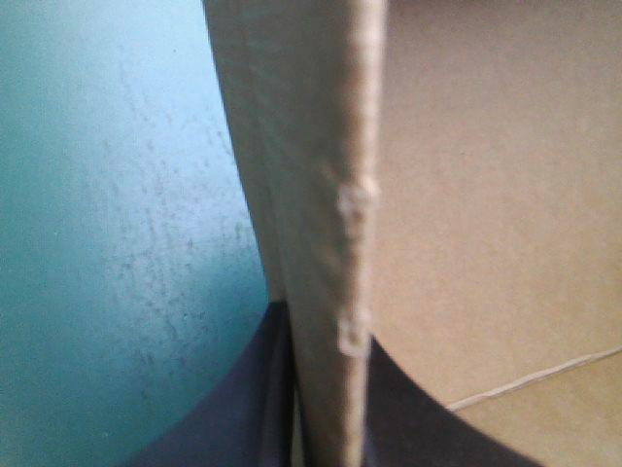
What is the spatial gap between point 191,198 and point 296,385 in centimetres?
21.5

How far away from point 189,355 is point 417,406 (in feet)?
0.72

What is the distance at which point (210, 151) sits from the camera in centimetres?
30.7

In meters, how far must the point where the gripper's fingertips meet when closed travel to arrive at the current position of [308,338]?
0.03

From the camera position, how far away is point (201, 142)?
307 millimetres

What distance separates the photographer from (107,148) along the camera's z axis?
0.29 meters

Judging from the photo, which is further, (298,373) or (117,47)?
(117,47)

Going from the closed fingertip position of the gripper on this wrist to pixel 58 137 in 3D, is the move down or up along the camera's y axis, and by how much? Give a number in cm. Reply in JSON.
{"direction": "up", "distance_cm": 7.4}

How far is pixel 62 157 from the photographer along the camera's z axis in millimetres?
281

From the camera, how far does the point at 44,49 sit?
0.972 feet

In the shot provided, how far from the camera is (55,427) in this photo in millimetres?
243

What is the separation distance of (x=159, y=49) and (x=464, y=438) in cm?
31.2

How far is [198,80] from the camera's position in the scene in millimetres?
319

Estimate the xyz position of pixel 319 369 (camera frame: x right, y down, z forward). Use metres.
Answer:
(0.002, 0.028, 0.085)

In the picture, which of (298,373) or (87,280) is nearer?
(298,373)

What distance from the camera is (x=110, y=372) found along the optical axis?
0.26 meters

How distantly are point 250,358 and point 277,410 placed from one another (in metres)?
0.02

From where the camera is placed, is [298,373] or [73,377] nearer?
[298,373]

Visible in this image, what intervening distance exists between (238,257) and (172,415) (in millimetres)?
92

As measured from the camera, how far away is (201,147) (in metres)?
0.31

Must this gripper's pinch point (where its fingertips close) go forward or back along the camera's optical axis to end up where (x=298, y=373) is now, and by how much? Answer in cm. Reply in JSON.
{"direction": "back", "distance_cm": 2.5}

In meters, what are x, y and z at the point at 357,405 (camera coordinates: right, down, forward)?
(0.007, 0.030, 0.073)

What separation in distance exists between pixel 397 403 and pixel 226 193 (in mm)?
240

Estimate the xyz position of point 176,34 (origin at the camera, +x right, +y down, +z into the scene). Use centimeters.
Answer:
(-8.8, -11.7, 32.4)

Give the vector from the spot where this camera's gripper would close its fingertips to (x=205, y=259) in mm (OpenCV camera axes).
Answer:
(-62, -2, 166)
